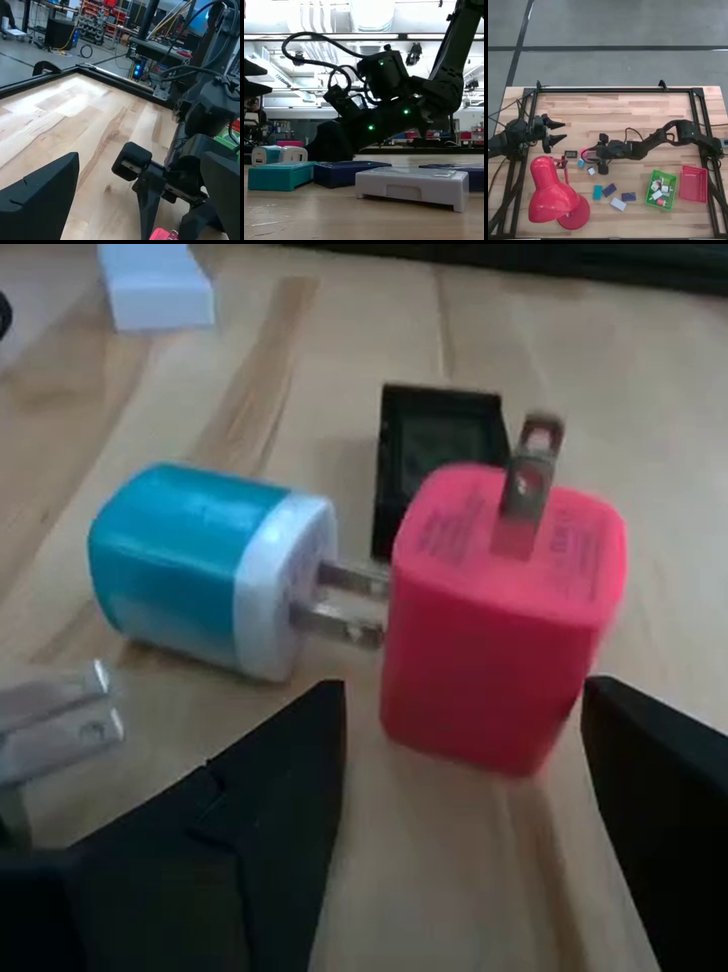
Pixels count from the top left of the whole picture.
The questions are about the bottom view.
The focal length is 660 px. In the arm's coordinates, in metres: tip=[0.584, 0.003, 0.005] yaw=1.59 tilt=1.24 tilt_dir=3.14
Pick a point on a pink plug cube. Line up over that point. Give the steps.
Pink plug cube: pixel (504, 618)
Where the gripper would land: (484, 715)
Gap right in the image ≈ -0.001 m
Gap up in the image ≈ -0.006 m (measured parallel to the ground, though from here the point appears above the landing spot)
Image right, in the arm's axes = (cos(yaw), sin(yaw)) = (cos(1.59), sin(1.59)) = (-0.019, 1.000)
Image up, in the arm's axes = (-sin(yaw), cos(yaw)) = (-1.000, -0.019)
Move = gap right × image right + gap up × image up = -0.001 × (-0.019, 1.000) + (-0.006) × (-1.000, -0.019) = (0.006, -0.001) m
Target = tip + move = (0.584, 0.003) + (0.006, -0.001) = (0.590, 0.002) m
Distance to move = √(0.006² + (-0.001)²) = 0.006 m
Lined up before moving (within 0.02 m)? 0.006 < 0.02, so yes
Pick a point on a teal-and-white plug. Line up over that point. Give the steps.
Teal-and-white plug: pixel (211, 566)
Where the gripper would land: (484, 715)
Gap right in the image ≈ -0.046 m
Gap up in the image ≈ 0.012 m
Image right, in the arm's axes = (cos(yaw), sin(yaw)) = (cos(1.59), sin(1.59)) = (-0.019, 1.000)
Image up, in the arm's axes = (-sin(yaw), cos(yaw)) = (-1.000, -0.019)
Move = gap right × image right + gap up × image up = -0.046 × (-0.019, 1.000) + 0.012 × (-1.000, -0.019) = (-0.011, -0.046) m
Target = tip + move = (0.584, 0.003) + (-0.011, -0.046) = (0.573, -0.043) m
Distance to move = √((-0.011)² + (-0.046)²) = 0.047 m
Lined up before moving (within 0.02 m)? 0.047 ≥ 0.02, so no
